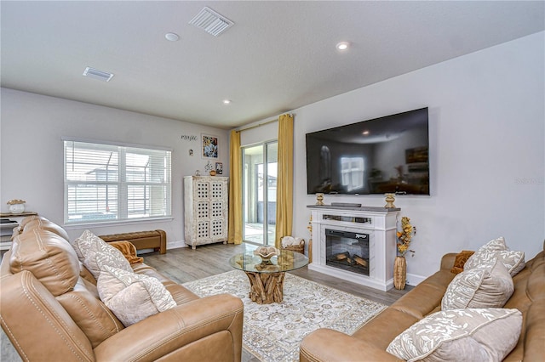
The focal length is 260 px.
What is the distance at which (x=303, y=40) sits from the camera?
2646 millimetres

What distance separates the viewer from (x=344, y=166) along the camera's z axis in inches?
157

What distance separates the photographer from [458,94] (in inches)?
119

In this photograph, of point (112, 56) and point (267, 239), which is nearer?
point (112, 56)

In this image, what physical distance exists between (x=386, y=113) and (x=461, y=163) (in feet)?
3.71

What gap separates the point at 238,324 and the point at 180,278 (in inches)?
97.9

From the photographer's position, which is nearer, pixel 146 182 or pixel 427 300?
pixel 427 300

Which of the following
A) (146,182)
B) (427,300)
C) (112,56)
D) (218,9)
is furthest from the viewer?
(146,182)

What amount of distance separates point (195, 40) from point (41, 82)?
2.68m

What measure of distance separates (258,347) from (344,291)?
144 centimetres

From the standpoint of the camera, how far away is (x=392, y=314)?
166cm

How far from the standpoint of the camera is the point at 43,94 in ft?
13.7

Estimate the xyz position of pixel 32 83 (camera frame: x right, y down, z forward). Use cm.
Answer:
(-338, -137, 373)

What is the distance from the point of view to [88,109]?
4.63 m

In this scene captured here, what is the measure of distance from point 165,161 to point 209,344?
4.83 metres

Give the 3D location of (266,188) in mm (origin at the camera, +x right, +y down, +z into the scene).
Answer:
(-119, 156, 5707)

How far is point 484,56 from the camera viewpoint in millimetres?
2850

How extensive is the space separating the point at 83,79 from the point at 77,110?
120 centimetres

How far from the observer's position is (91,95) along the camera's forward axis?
4.21 m

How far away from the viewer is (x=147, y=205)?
5367 mm

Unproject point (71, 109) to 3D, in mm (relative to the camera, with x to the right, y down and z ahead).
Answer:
(-3382, -1214, 4461)

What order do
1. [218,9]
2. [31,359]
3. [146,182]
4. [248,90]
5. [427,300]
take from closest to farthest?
[31,359], [427,300], [218,9], [248,90], [146,182]

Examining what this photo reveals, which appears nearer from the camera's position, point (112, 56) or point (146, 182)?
point (112, 56)
